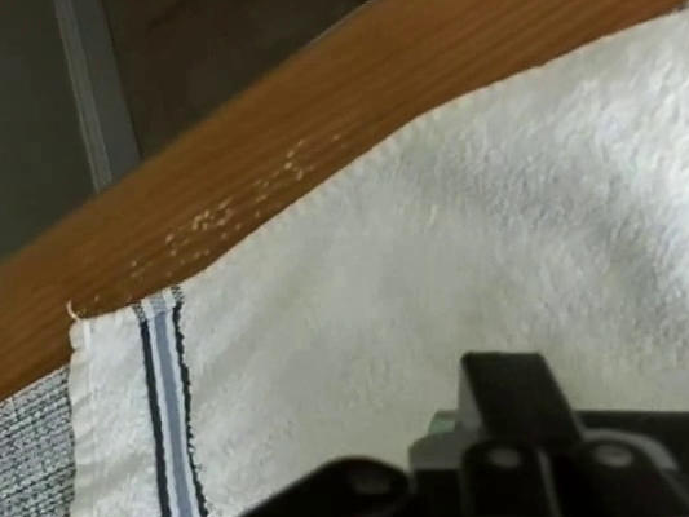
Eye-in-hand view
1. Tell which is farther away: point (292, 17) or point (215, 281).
Probably point (292, 17).
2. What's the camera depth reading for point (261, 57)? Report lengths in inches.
Estimated at 46.3 in.
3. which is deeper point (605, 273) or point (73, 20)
Point (73, 20) is farther.
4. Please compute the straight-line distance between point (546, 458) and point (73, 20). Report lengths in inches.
Straight line: 49.4 in.
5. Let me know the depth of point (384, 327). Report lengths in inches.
9.8 in or so.
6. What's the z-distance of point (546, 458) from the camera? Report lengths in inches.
About 5.1 in from the camera.
